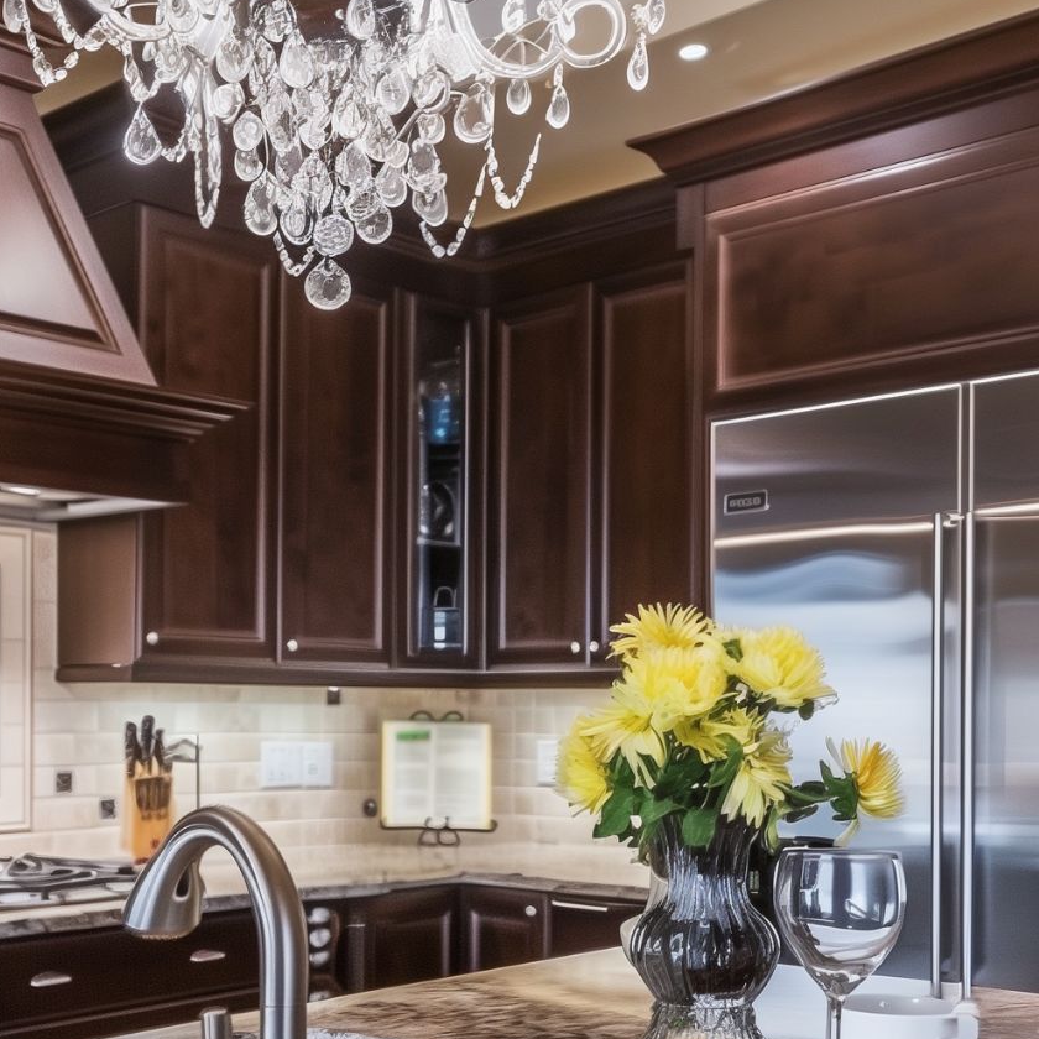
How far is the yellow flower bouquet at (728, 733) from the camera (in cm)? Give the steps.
Edges: (557, 765), (899, 765)
Actual size ≈ 32.3 cm
Size in pixels = 899 − 557 = 342 px
Focal length ≈ 1500 px
Depth = focal length × actual size ÷ size in pixels = 1500 × 32.3 ÷ 342 = 141.7 cm
